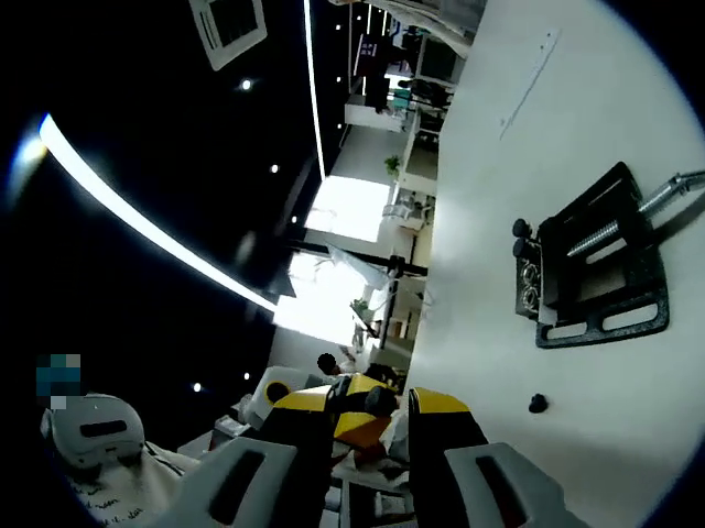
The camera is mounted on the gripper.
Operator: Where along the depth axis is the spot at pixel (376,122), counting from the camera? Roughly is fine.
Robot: Approx. 357 centimeters
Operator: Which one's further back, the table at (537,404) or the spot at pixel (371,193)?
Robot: The spot at pixel (371,193)
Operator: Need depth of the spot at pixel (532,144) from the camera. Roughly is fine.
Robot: Approx. 22 centimeters
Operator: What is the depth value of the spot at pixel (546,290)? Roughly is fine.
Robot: Approx. 15 centimeters
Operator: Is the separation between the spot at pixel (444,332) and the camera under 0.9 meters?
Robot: Yes
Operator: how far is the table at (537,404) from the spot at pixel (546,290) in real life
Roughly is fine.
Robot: Approx. 11 centimeters
